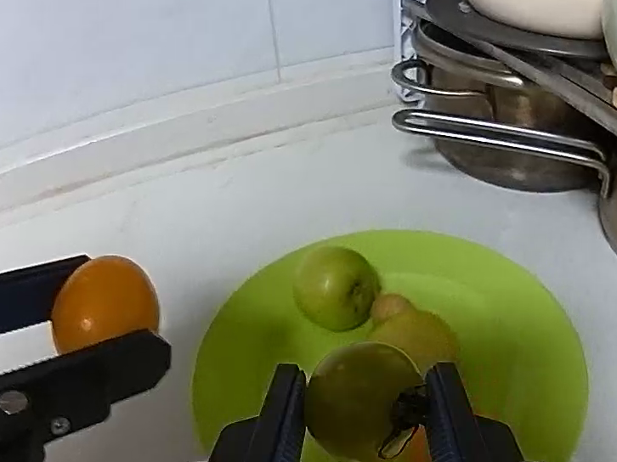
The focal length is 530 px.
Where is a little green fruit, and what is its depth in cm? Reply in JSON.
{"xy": [336, 287], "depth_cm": 29.4}
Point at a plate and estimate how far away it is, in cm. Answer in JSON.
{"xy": [524, 371], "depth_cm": 28.0}
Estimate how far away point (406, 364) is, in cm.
11.5
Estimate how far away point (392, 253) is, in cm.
35.3
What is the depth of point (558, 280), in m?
0.347
